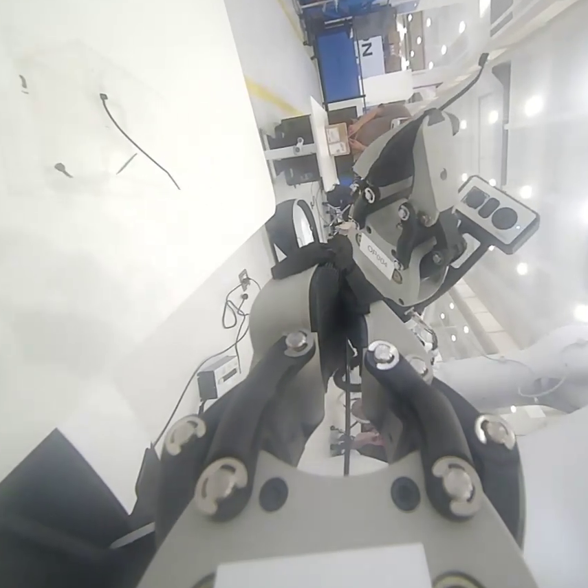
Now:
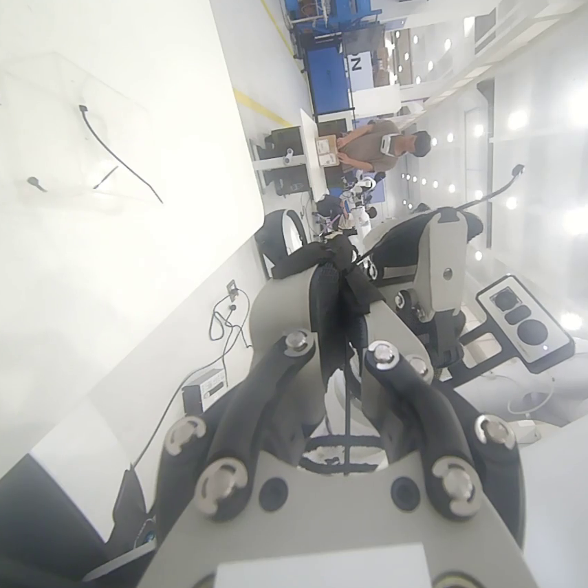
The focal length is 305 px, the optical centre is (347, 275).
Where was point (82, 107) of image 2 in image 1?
[103, 95]
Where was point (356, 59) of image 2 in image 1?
[367, 44]
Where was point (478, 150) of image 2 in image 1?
[493, 138]
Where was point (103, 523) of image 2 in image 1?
[126, 496]
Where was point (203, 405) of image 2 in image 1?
[217, 390]
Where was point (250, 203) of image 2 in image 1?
[262, 191]
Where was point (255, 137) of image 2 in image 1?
[265, 127]
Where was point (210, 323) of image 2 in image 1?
[223, 311]
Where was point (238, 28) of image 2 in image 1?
[247, 14]
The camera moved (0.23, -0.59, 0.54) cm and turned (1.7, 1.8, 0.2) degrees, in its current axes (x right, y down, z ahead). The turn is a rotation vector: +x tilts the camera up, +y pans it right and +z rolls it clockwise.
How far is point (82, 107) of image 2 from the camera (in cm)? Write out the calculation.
In image 1: (103, 95)
Lens distortion: small
Corrected for the turn = (103, 95) rotated by (-1.7, -1.8, -0.2) degrees = (91, 103)
Disparity in x = 91 - 82 = 9 px, too small to triangulate
Depth: about 27.1 cm
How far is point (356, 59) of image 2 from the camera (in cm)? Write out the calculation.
In image 1: (367, 44)
Lens distortion: small
Corrected for the turn = (367, 44) rotated by (-1.7, -1.8, -0.2) degrees = (356, 58)
Disparity in y = 58 - 59 = -1 px, too small to triangulate
Depth: about 535.3 cm
